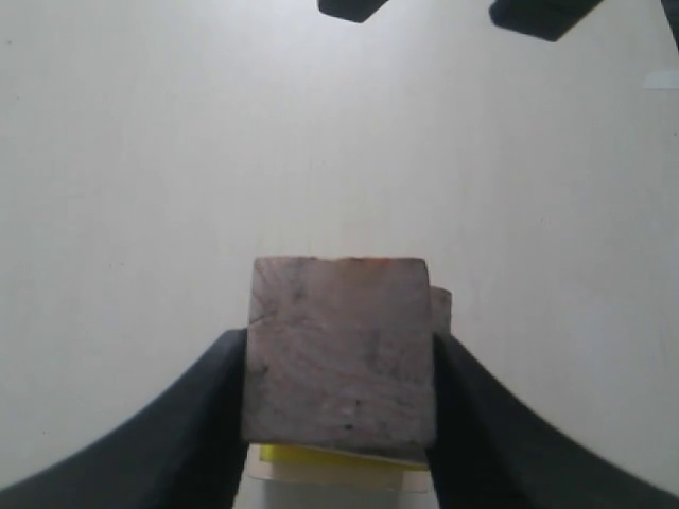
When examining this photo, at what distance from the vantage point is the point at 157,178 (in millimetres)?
372

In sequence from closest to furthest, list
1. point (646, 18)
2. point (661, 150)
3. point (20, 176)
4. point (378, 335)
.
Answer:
point (378, 335)
point (20, 176)
point (661, 150)
point (646, 18)

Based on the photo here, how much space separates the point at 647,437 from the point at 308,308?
311 millimetres

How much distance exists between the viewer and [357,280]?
10.5cm

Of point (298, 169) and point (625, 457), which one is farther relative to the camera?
point (298, 169)

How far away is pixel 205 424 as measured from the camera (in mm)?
80

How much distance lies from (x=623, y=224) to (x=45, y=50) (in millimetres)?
452

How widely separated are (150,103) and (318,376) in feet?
1.151

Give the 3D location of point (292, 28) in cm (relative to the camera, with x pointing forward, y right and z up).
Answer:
(43.1, -3.7, 16.7)

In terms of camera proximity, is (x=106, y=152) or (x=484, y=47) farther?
(x=484, y=47)

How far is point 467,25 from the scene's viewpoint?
439 mm

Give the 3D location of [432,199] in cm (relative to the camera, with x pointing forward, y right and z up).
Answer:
(37.6, 6.9, 2.2)

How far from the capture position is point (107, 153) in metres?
0.379

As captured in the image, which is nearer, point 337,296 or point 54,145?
point 337,296

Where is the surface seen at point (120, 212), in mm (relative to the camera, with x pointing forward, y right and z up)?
(361, -149, 13)

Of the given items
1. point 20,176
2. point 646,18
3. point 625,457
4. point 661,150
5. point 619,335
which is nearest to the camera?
point 625,457

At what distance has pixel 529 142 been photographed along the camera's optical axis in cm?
39.7

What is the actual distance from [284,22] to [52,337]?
292 millimetres

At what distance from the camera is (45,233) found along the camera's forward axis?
0.353 meters

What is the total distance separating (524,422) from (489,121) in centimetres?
35.4

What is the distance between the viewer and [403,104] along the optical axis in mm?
407

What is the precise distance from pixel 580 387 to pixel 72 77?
420 mm

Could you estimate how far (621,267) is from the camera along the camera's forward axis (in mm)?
361
